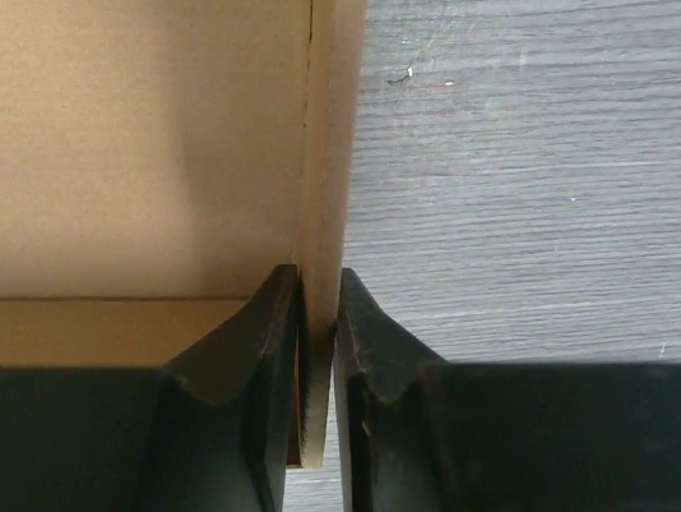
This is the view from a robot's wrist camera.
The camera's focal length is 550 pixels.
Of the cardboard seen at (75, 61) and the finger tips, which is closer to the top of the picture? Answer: the cardboard seen at (75, 61)
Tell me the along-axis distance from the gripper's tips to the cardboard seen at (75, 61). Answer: 3.4 cm
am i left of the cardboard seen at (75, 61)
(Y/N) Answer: N
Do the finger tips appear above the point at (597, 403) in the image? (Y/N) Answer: Y
